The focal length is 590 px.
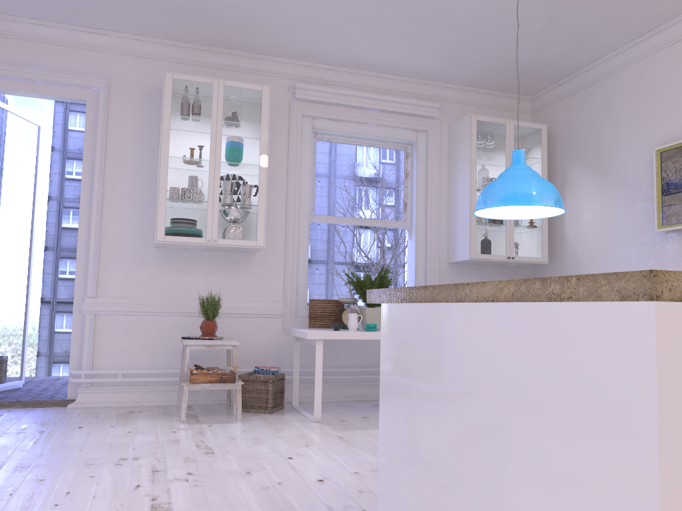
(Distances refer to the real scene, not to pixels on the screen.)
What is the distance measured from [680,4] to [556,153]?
171cm

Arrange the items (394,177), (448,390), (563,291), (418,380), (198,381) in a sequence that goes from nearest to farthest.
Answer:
1. (563,291)
2. (448,390)
3. (418,380)
4. (198,381)
5. (394,177)

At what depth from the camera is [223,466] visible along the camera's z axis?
9.45ft

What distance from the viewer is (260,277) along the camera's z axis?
16.3 feet

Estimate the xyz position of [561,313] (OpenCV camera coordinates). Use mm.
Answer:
(382, 100, 1024)

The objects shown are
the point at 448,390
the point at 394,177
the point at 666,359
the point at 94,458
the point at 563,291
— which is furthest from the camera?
the point at 394,177

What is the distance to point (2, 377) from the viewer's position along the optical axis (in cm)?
501

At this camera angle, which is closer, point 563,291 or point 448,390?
point 563,291

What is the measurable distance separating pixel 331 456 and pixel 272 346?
1929 millimetres

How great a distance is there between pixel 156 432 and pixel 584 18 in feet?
13.5

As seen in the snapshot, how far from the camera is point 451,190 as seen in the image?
18.1 feet

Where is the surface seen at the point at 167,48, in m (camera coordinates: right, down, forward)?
(-1.43, -1.71, 4.86)

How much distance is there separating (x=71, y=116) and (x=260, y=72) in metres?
3.87

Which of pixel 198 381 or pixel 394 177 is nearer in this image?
pixel 198 381

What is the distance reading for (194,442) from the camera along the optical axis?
3359 mm

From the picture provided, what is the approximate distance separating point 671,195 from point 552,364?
12.5 ft

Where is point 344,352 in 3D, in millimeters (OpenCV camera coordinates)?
(32, 844, 5142)

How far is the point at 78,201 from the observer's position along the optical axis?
25.2 ft

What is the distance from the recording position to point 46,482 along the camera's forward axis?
256 cm

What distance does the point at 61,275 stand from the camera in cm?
755

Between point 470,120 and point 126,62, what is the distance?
2989 mm

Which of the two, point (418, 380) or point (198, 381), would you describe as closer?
point (418, 380)

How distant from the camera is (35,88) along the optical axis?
459 centimetres
